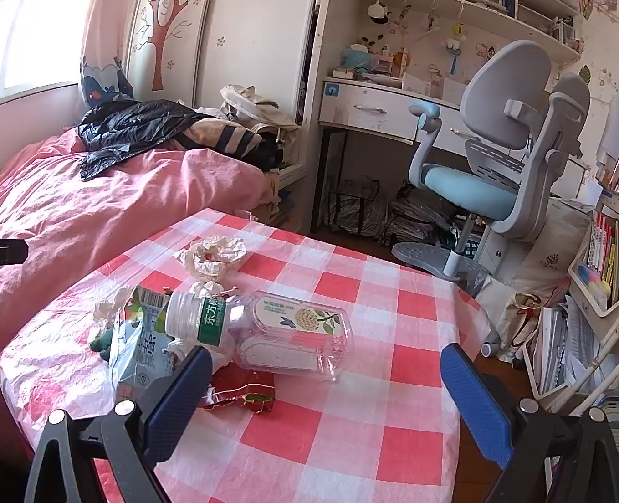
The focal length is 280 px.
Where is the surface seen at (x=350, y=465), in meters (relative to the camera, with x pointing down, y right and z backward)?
(0.165, 0.030, -0.169)

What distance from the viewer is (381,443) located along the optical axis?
187 mm

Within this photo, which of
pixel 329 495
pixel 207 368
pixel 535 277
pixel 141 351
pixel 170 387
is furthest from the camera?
pixel 535 277

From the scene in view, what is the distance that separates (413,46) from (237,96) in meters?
1.032

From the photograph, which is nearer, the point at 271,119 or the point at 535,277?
the point at 535,277

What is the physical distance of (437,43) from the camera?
109.8 centimetres

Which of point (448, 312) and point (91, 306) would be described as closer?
point (91, 306)

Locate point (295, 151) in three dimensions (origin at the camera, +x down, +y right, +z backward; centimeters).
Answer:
(-41.0, -6.0, -109.5)

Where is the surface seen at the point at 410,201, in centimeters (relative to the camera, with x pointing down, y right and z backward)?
(-27.4, 53.3, -141.6)

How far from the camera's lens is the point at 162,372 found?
18.9cm

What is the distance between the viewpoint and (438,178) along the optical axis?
0.677m

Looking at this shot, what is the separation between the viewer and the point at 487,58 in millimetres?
1040

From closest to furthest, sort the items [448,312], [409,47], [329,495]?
1. [329,495]
2. [448,312]
3. [409,47]

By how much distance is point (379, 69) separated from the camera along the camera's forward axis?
3.771 ft

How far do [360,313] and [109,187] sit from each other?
582 millimetres

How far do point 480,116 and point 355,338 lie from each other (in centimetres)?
58.5

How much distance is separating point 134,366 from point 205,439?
0.264 feet

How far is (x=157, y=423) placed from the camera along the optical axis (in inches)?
2.45

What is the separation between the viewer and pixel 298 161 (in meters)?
1.118

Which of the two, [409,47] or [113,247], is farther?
[409,47]

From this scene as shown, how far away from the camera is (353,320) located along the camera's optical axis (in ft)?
1.068

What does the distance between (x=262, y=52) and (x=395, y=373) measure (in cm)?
127.6

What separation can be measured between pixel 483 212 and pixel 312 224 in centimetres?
95.7
